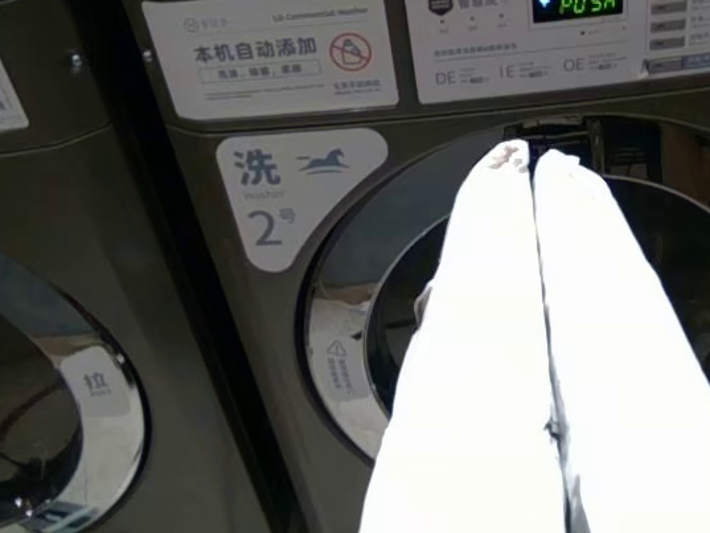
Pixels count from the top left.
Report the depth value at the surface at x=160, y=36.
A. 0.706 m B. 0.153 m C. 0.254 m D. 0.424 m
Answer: A
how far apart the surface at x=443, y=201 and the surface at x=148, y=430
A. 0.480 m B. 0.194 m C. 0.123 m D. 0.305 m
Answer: A
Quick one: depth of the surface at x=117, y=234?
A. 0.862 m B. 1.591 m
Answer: A
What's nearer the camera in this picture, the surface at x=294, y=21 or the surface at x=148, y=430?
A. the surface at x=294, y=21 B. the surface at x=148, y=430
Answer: A
